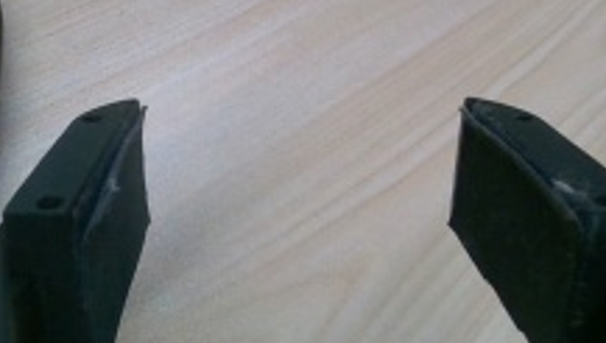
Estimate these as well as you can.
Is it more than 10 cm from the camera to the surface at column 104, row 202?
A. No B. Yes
A.
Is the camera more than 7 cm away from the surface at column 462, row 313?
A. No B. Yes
B.
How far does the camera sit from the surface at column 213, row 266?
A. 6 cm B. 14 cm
B.
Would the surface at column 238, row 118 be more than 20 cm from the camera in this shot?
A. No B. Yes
A.
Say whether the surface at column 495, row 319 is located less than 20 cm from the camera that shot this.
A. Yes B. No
A.
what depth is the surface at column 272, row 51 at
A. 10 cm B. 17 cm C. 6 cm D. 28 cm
B.
